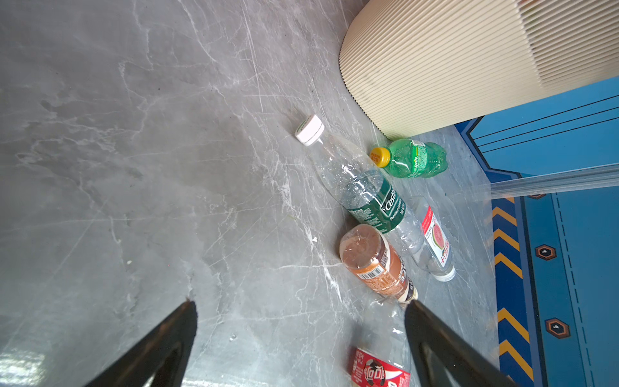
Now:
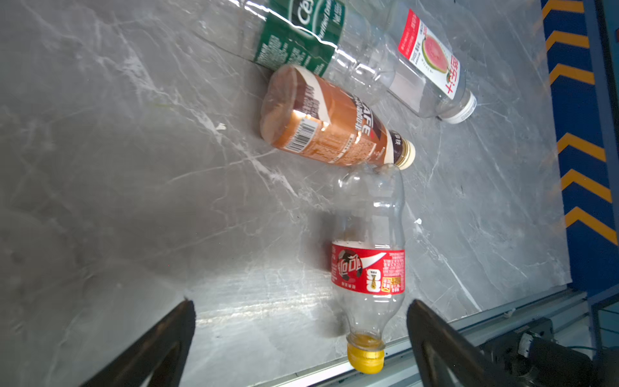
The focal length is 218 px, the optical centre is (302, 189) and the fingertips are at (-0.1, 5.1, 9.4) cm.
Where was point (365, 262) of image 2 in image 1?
[388, 374]
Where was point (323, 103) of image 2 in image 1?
[389, 259]
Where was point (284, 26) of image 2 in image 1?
[377, 207]
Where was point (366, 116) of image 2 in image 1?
[404, 270]
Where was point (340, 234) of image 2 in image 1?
[361, 342]
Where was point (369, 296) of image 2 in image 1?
out of view
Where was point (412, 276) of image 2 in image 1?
out of view
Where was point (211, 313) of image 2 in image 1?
[273, 380]
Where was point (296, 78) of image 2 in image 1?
[380, 241]
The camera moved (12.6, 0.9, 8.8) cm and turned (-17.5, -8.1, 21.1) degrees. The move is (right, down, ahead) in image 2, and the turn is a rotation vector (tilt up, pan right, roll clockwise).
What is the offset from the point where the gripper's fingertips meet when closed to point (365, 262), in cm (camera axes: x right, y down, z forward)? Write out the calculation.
Same point in image 1: (388, 374)
Lens distortion: small
Corrected for the turn = (388, 374) rotated by (17.5, 8.1, -21.1) degrees = (454, 249)
Shift in x = 454 - 365 = 89 px
Pixels from centre = 454 - 302 = 152 px
Depth = (focal length * move right - pixels from centre * move ahead) / shift = (218 * 12.6 - 152 * 8.8) / 89 = (2746.8 - 1337.6) / 89 = 1409.2 / 89 = 15.8 cm
Right of the camera ~ 4.7 cm
Down from the camera ~ 4.9 cm
From the fingertips = (right, down, depth) - fingertips = (4.7, 4.9, 15.8) - (-0.1, 5.1, 9.4) = (4.8, -0.2, 6.4) cm
If I closed now, would that point be between the fingertips? no
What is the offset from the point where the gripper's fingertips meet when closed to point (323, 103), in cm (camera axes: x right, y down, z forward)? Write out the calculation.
Same point in image 1: (389, 259)
Lens distortion: small
Corrected for the turn = (389, 259) rotated by (17.5, 8.1, -21.1) degrees = (432, 151)
Shift in x = 432 - 323 = 109 px
Pixels from centre = 432 - 302 = 130 px
Depth = (focal length * move right - pixels from centre * move ahead) / shift = (218 * 12.6 - 130 * 8.8) / 109 = (2746.8 - 1144) / 109 = 1602.8 / 109 = 14.7 cm
Right of the camera ~ 1.5 cm
Down from the camera ~ -5.5 cm
From the fingertips = (right, down, depth) - fingertips = (1.5, -5.5, 14.7) - (-0.1, 5.1, 9.4) = (1.6, -10.6, 5.3) cm
If I closed now, would that point be between the fingertips? no
